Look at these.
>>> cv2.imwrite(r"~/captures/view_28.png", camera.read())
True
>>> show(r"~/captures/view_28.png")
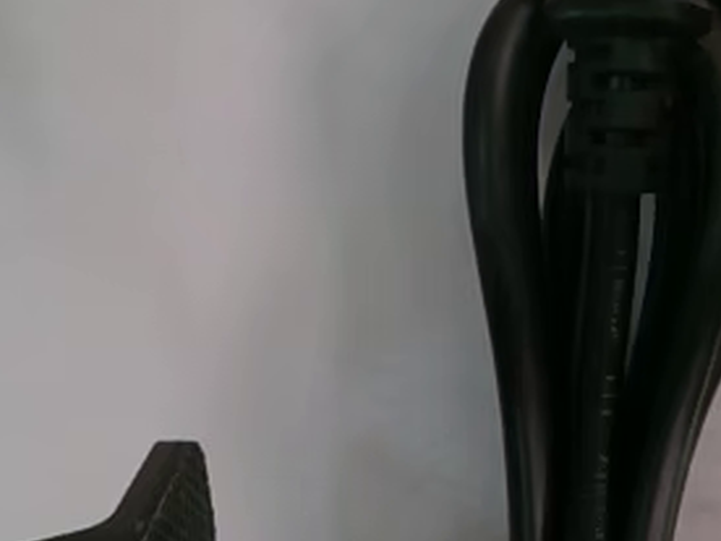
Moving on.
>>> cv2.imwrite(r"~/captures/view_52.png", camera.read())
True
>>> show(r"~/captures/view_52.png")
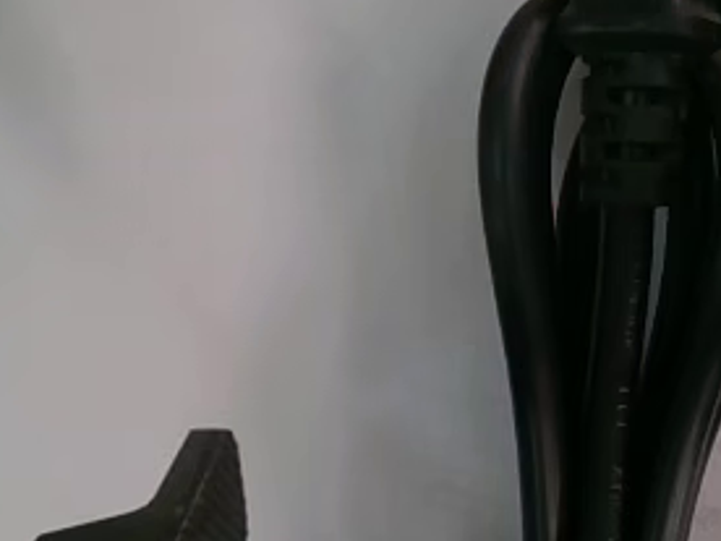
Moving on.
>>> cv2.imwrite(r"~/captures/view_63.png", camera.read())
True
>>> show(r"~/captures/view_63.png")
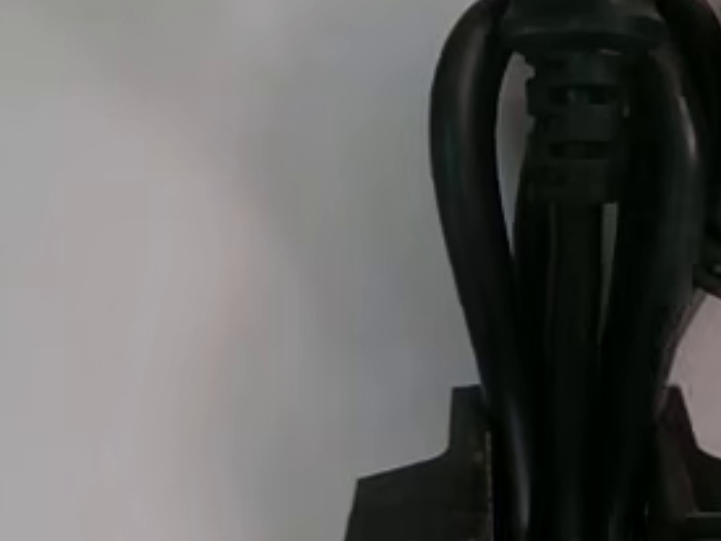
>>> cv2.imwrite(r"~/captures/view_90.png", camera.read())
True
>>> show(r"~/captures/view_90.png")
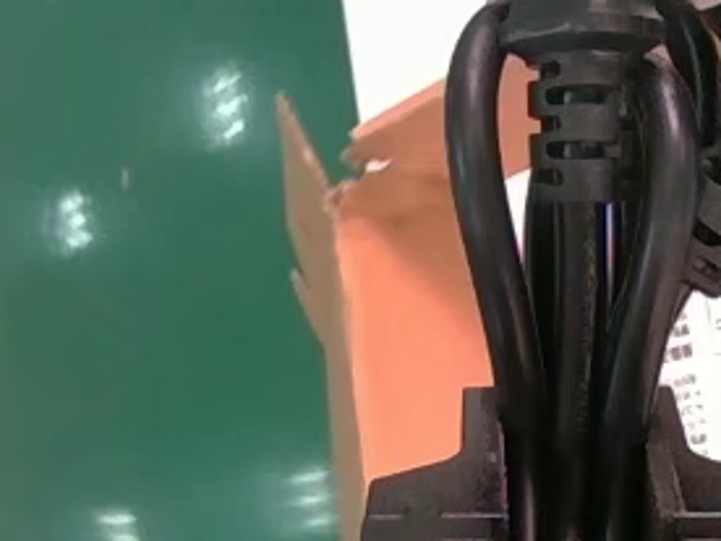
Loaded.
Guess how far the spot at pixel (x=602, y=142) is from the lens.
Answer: Approximately 13.2 centimetres.
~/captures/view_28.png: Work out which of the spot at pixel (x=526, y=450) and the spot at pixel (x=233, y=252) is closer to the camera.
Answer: The spot at pixel (x=526, y=450).
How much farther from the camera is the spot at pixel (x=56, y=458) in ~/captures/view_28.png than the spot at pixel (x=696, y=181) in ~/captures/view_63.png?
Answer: 7.5 centimetres.
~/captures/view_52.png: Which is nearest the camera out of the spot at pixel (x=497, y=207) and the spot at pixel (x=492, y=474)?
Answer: The spot at pixel (x=497, y=207).
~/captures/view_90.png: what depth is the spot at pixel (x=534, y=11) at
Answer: Approximately 13.4 centimetres.
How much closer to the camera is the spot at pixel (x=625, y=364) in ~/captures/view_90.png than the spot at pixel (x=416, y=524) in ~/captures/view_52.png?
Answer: 5.3 centimetres.
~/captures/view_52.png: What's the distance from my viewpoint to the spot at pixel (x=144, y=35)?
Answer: Approximately 19.3 centimetres.
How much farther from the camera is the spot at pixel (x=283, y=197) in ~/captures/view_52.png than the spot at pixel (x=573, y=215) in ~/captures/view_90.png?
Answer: 5.2 centimetres.
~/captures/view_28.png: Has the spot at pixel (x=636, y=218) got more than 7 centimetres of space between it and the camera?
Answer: Yes.
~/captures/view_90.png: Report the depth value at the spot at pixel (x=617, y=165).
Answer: Approximately 13.5 centimetres.
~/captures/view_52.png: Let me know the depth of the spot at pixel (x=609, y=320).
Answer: Approximately 13.8 centimetres.
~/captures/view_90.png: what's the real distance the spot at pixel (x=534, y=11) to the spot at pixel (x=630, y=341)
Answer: Approximately 4.0 centimetres.
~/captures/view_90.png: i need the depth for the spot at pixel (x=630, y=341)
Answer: Approximately 13.4 centimetres.
